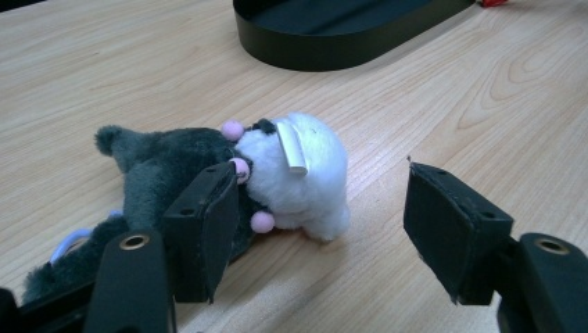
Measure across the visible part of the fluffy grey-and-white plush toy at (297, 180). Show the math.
True span ≈ 4.2 cm
Edges: (250, 195), (347, 165)
Span in the image = √((347 − 250)² + (195 − 165)²) = 102 px
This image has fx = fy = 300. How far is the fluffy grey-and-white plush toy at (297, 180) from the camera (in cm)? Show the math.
Depth = focal length × true span / span in the image = 300 × 4.2 / 102 = 12.4 cm
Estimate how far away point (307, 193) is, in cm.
12.1
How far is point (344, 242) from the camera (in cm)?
15.1
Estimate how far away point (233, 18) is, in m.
0.32
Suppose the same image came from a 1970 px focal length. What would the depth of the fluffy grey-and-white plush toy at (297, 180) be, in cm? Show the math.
Depth = focal length × true span / span in the image = 1970 × 4.2 / 102 = 81.1 cm
